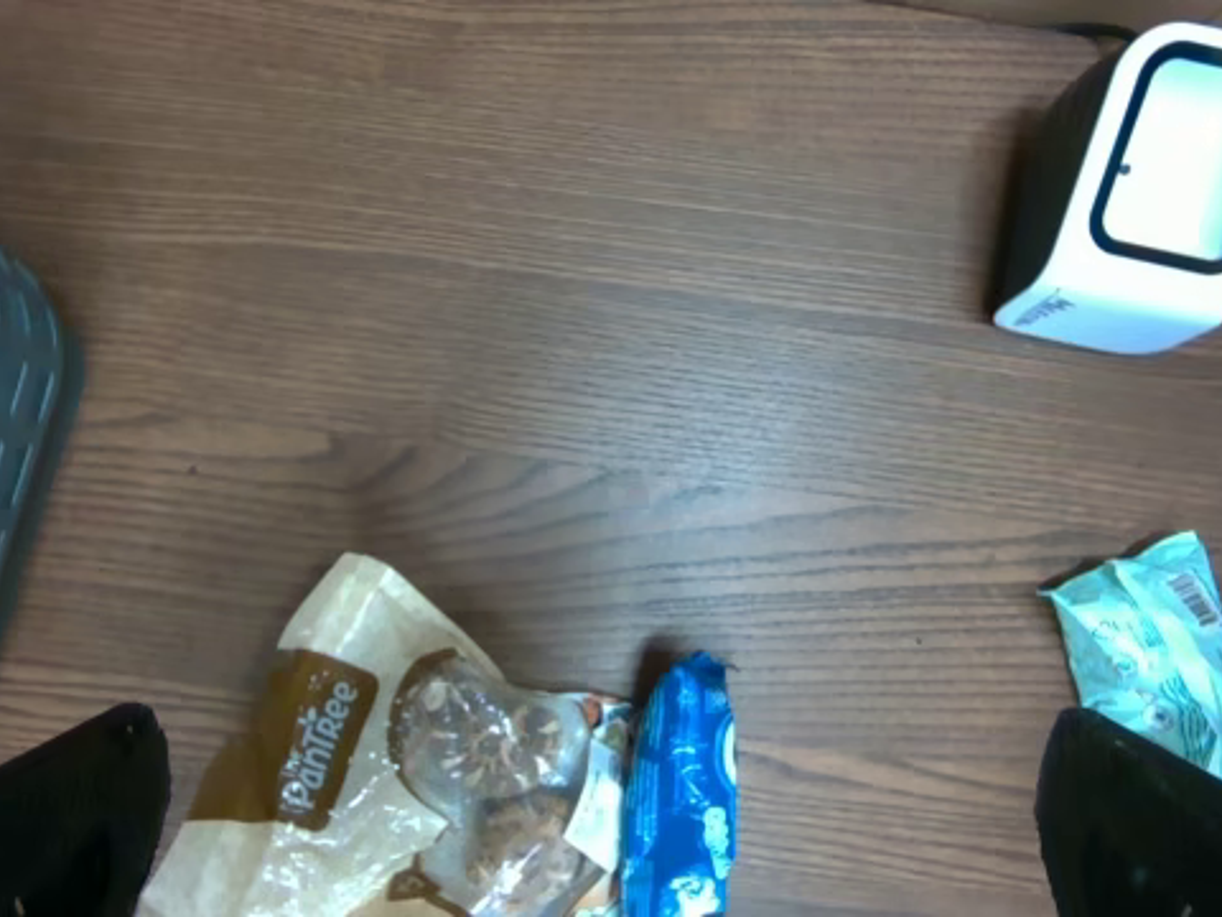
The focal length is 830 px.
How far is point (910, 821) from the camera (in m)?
0.397
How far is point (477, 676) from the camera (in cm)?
36.0
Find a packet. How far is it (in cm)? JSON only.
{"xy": [411, 798], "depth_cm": 34.8}
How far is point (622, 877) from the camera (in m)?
0.358
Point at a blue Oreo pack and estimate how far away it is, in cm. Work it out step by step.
Location: (681, 785)
Edge pixels: (630, 785), (734, 785)
Size in the image = 734 − 630 = 104 px
Actual size ≈ 4.4 cm
Depth = focal length × actual size ÷ size in the image = 830 × 4.4 ÷ 104 = 35.1 cm
